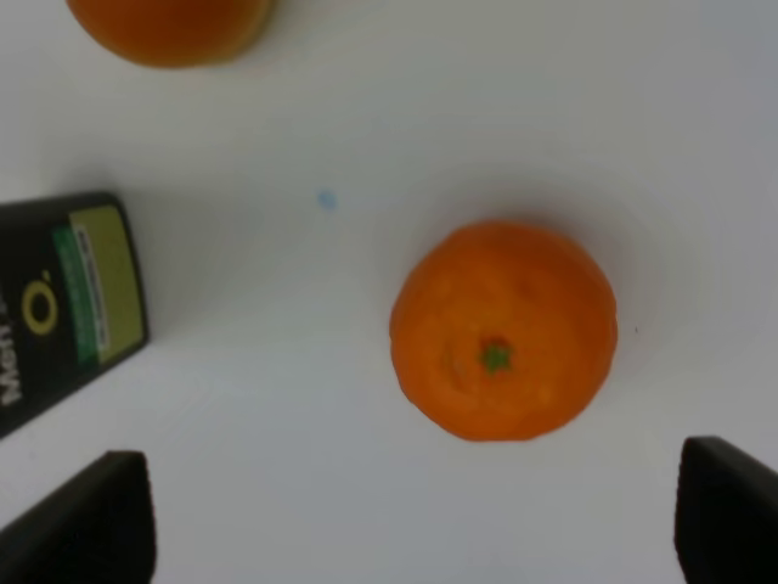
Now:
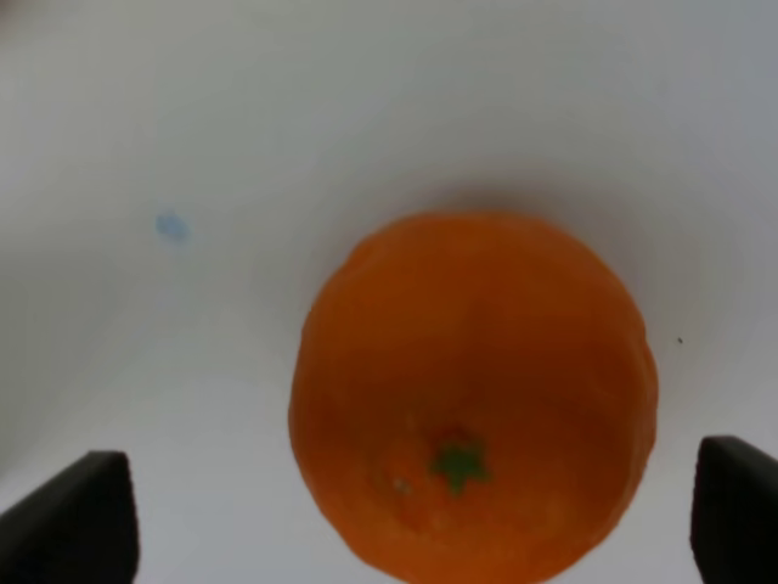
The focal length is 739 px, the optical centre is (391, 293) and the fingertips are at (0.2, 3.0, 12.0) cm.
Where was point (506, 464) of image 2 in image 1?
[522, 363]
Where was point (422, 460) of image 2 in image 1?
[474, 353]
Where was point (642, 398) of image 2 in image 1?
[607, 342]
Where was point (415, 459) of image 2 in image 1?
[470, 351]
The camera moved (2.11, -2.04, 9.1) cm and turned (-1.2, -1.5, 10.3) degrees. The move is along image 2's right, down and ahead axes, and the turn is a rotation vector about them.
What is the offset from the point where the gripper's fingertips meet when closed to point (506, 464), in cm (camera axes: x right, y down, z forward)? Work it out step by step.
In image 1: (522, 363)
Lens distortion: small
Without the rotation = (522, 363) rotated by (1.2, 1.5, -10.3) degrees = (551, 321)
Parallax in y = 321 − 464 = -143 px
Pixels from centre = 321 − 293 = 28 px
Depth = (focal length × move down − pixels from centre × move ahead) ÷ parallax = (739 × (-2.04) − 28 × 9.1) ÷ (-143) = (-1507.56 − 254.8) ÷ (-143) = -1762.36 ÷ (-143) = 12.3 cm
Right of the camera = (x − centre x) × depth ÷ focal length = (506 − 391) × 12.3 ÷ 739 = 1.9 cm
Down from the camera = (y − centre y) × depth ÷ focal length = (464 − 293) × 12.3 ÷ 739 = 2.8 cm
From the fingertips = (right, down, depth) − fingertips = (1.9, 2.8, 12.3) − (0.2, 3.0, 12.0) = (1.7, -0.2, 0.3) cm
Between the fingers? yes
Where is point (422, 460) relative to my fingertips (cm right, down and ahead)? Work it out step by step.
In image 1: (474, 353)
Lens distortion: small
Without the rotation = (474, 353) rotated by (1.2, 1.5, -10.3) degrees = (501, 320)
Parallax in y = 320 − 460 = -140 px
Pixels from centre = 320 − 293 = 27 px
Depth = (focal length × move down − pixels from centre × move ahead) ÷ parallax = (739 × (-2.04) − 27 × 9.1) ÷ (-140) = (-1507.56 − 245.7) ÷ (-140) = -1753.26 ÷ (-140) = 12.5 cm
Right of the camera = (x − centre x) × depth ÷ focal length = (422 − 391) × 12.5 ÷ 739 = 0.5 cm
Down from the camera = (y − centre y) × depth ÷ focal length = (460 − 293) × 12.5 ÷ 739 = 2.8 cm
From the fingertips = (right, down, depth) − fingertips = (0.5, 2.8, 12.5) − (0.2, 3.0, 12.0) = (0.3, -0.2, 0.5) cm
Between the fingers? maybe
